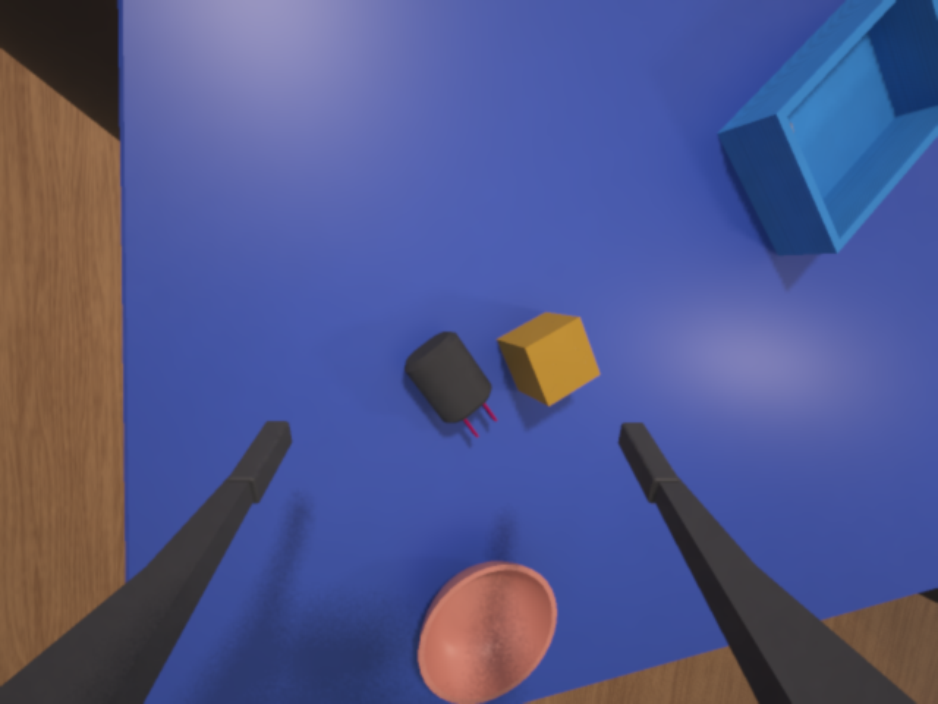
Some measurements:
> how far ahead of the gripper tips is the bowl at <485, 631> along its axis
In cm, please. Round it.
around 6 cm
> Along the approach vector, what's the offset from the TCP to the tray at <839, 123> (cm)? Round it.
around 23 cm
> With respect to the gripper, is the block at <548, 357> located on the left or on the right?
right
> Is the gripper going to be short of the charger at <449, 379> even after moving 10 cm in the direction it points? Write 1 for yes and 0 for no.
0
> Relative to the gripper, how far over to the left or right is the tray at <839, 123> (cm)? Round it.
right 26 cm
